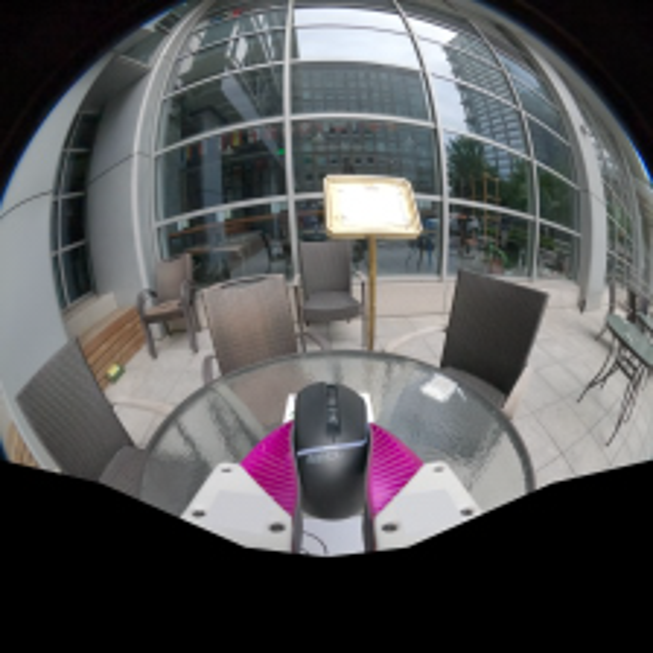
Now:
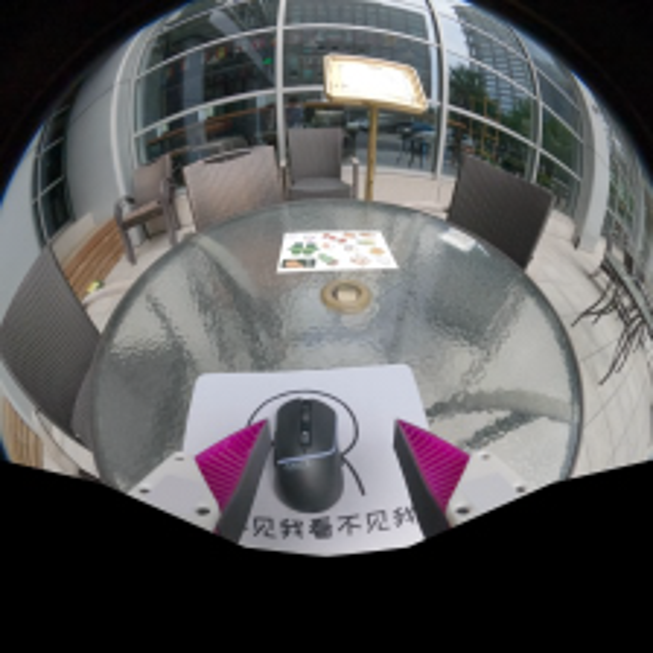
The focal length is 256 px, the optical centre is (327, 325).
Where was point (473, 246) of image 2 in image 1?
[453, 392]
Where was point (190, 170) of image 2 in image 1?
[209, 294]
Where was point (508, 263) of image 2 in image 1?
[484, 404]
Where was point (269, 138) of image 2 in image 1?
[284, 244]
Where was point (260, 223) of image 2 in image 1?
[270, 377]
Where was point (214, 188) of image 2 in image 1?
[231, 313]
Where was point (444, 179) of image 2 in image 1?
[450, 280]
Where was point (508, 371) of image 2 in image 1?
hidden
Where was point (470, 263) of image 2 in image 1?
[446, 415]
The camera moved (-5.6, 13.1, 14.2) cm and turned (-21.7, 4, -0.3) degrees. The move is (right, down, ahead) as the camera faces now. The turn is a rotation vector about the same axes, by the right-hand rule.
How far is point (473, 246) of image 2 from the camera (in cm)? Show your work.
Match in image 1: (453, 392)
Lens distortion: too large to triangulate
Depth by eye ≈ 52.8 cm
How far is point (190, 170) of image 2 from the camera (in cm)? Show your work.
Match in image 1: (209, 294)
Lens distortion: too large to triangulate
Depth by eye ≈ 95.7 cm
